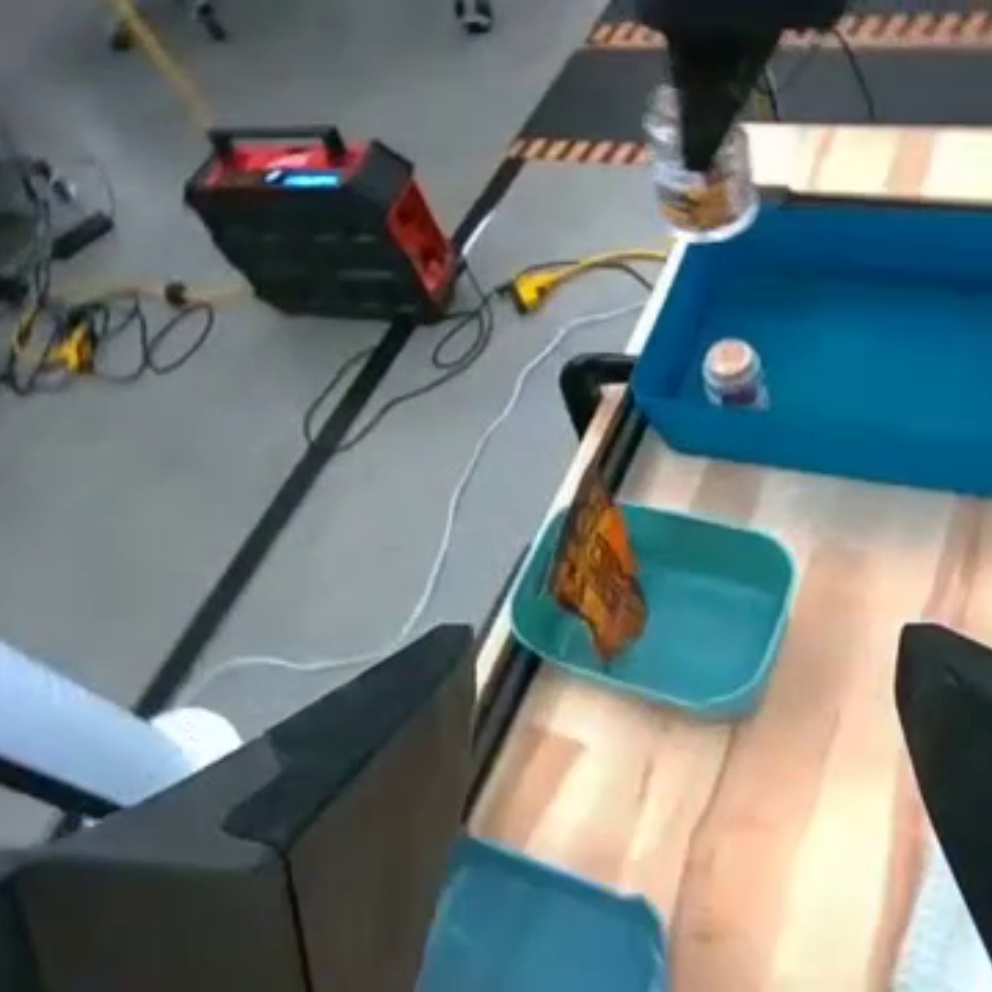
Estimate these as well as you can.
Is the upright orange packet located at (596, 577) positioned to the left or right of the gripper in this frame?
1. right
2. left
2
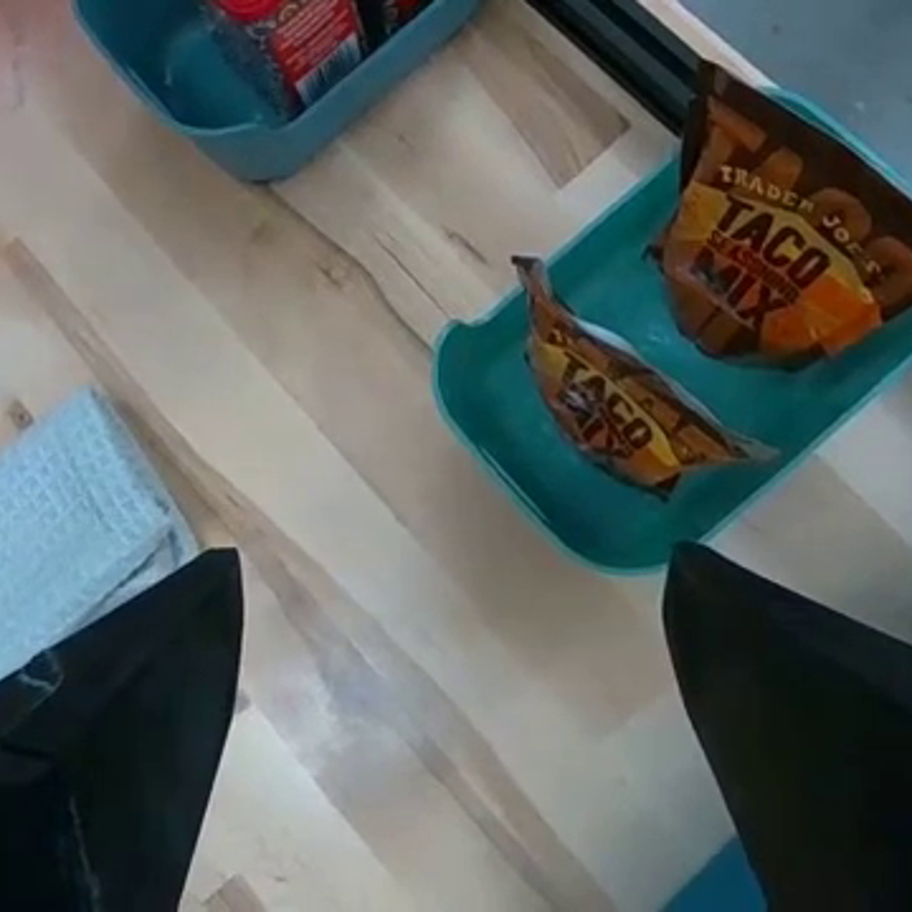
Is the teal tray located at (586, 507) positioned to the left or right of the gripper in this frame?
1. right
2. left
1
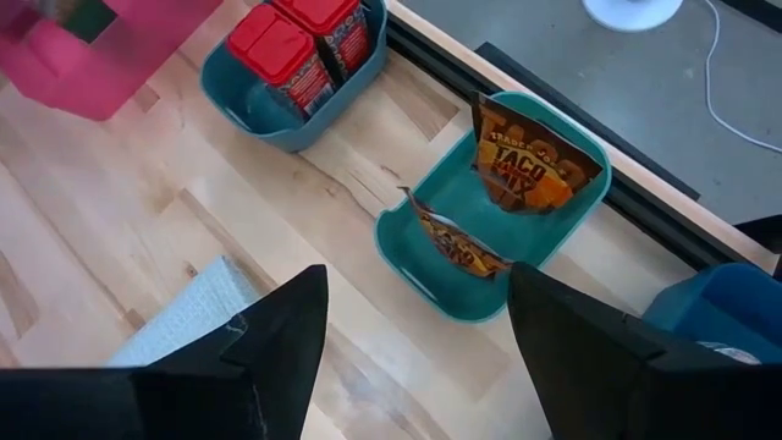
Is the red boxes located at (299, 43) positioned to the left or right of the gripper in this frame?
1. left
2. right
1
